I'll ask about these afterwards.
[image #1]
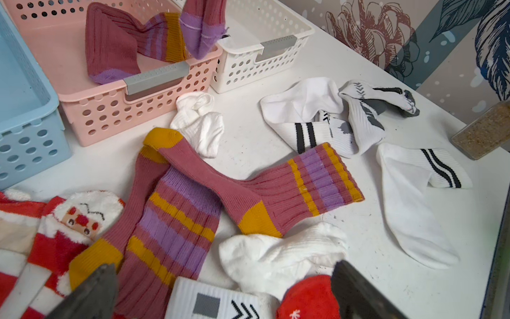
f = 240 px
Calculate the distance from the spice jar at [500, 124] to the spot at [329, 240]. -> Approximately 38.4 cm.
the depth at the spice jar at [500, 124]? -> Approximately 43.9 cm.
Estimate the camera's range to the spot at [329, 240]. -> Approximately 26.2 cm.
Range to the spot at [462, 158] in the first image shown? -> Approximately 48.0 cm.
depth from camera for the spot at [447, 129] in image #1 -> Approximately 52.4 cm.
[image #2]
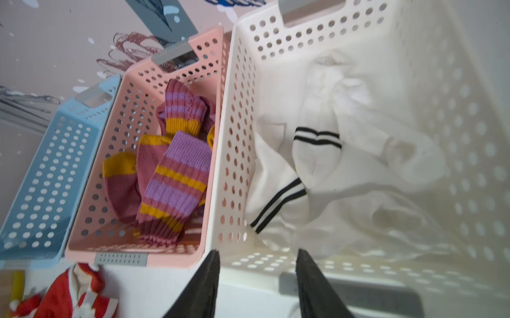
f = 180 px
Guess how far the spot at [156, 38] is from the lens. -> Approximately 35.6 cm.
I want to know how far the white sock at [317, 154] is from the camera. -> Approximately 20.9 cm.
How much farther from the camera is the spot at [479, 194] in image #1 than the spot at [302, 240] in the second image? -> 27.4 cm.
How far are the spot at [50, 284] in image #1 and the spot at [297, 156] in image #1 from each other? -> Approximately 31.0 cm.
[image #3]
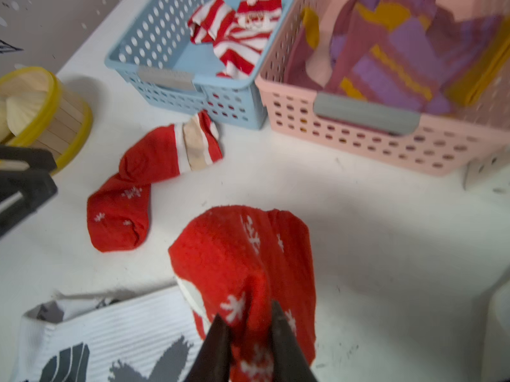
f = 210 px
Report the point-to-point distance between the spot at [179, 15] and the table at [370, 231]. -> Approximately 40.8 cm.
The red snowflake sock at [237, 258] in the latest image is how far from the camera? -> Approximately 7.9 cm.
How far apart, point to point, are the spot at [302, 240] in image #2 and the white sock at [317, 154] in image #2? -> Approximately 9.3 cm.
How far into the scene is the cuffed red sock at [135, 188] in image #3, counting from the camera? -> Approximately 28.1 cm.
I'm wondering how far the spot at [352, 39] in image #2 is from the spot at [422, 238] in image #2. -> Approximately 24.4 cm.
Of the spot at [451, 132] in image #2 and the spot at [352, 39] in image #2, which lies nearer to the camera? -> The spot at [451, 132] in image #2.
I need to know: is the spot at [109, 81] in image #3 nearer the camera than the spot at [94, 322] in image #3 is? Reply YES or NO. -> NO.
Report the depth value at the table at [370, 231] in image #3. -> Approximately 22.2 cm.
